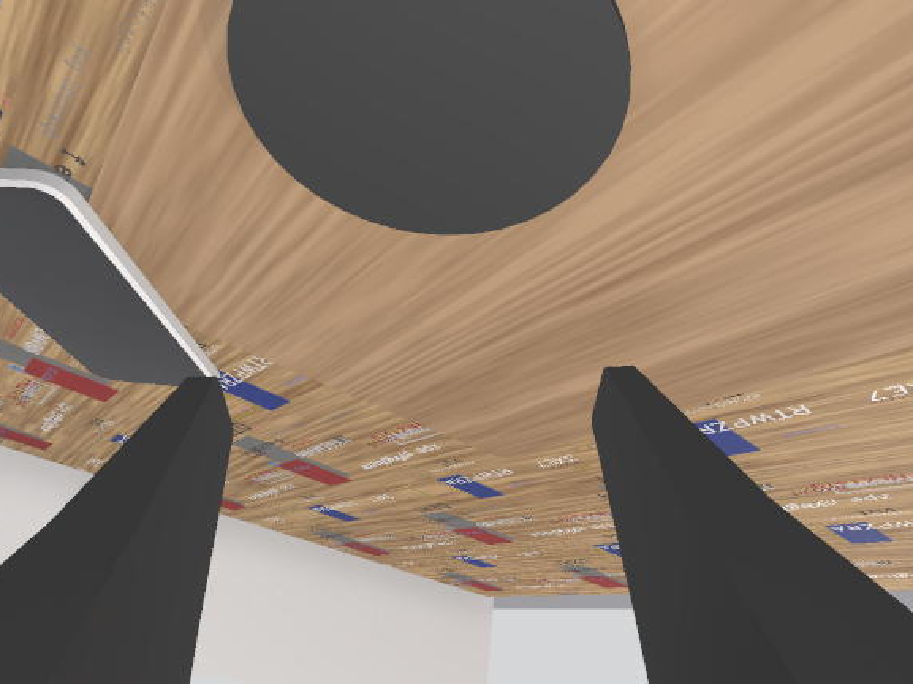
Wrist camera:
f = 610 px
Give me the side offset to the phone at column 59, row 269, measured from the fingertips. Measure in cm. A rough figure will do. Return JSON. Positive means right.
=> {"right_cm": -14}
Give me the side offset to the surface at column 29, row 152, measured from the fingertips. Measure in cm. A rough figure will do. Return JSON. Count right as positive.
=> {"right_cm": -12}
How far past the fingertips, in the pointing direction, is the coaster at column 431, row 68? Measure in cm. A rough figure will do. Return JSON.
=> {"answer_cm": 8}
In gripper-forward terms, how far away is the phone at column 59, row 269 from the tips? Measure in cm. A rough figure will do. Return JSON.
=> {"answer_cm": 13}
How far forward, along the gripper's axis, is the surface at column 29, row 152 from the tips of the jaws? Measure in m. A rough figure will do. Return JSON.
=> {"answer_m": 0.12}
